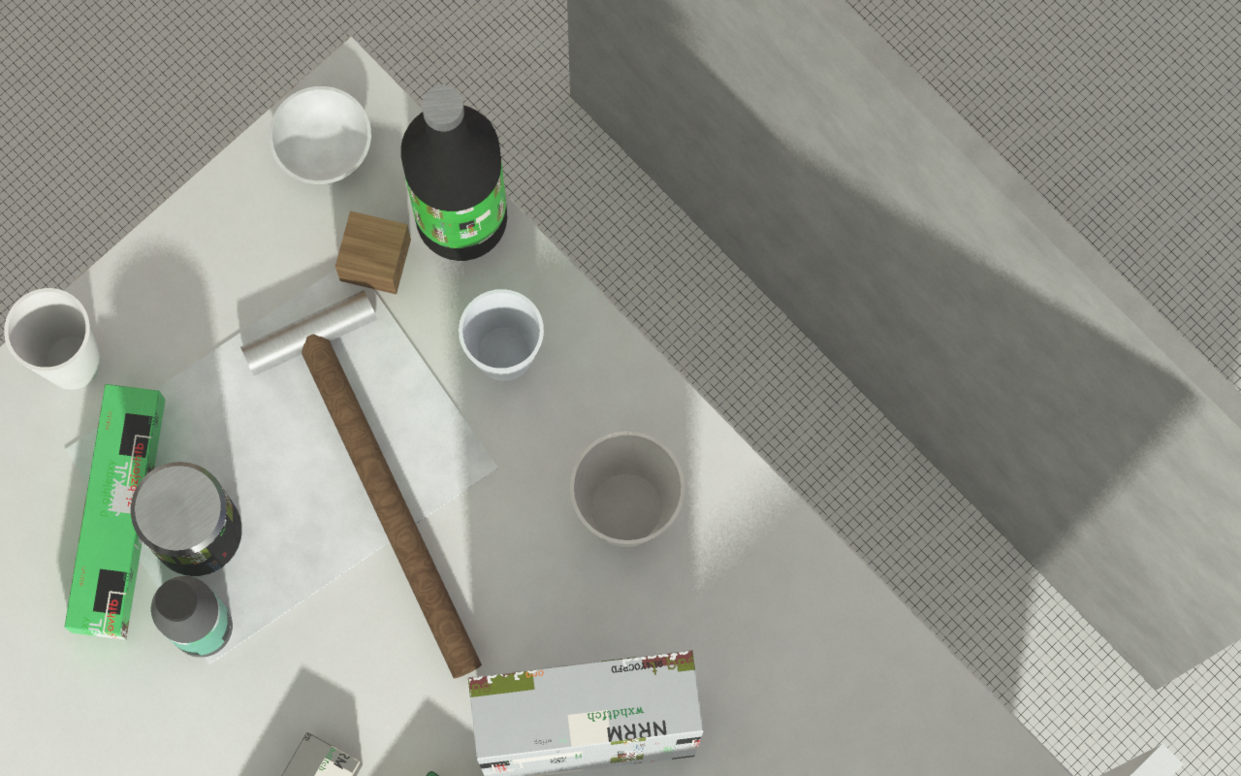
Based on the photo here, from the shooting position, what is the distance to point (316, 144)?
96.11 inches

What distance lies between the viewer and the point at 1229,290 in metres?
3.171

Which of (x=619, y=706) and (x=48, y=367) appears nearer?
(x=619, y=706)

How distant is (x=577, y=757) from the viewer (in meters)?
2.216

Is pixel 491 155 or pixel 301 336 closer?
pixel 491 155

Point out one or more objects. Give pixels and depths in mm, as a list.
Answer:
- bottle [191, 616]: 2226 mm
- box [111, 512]: 2340 mm

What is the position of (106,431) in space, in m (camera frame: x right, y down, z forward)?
(-0.411, 0.034, 2.354)

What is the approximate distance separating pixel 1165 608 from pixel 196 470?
1009 millimetres

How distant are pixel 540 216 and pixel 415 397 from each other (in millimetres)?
813

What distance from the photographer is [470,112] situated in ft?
7.342

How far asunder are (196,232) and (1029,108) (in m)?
1.132

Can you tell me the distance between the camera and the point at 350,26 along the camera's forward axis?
3.228m

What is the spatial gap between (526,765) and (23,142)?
1.251m

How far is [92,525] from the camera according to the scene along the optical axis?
7.670 ft

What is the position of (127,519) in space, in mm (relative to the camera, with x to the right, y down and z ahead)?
(-392, 104, 2339)

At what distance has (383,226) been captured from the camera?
2379 millimetres

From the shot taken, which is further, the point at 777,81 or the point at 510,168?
the point at 510,168

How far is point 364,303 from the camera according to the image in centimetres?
238.7
